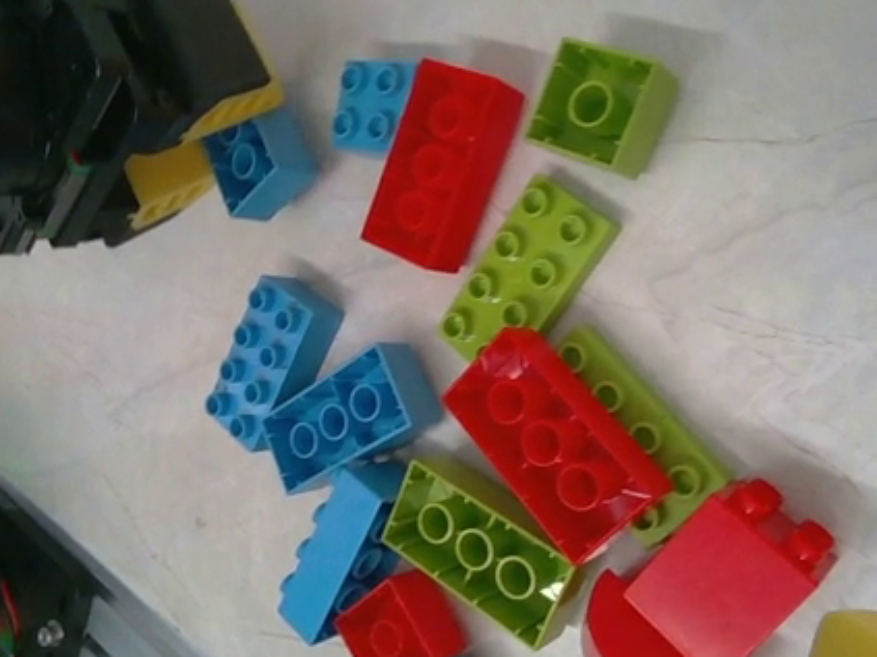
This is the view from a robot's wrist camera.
Query: Judging by the image, how wide do you think the green lego seen at column 550, row 243 is, in cm?
Result: 3.3 centimeters
Query: Need depth of the green lego seen at column 550, row 243 from the camera. [cm]
Result: 25.5 centimeters
Query: how long is the green lego seen at column 550, row 243
[cm]
Result: 6.1 centimeters
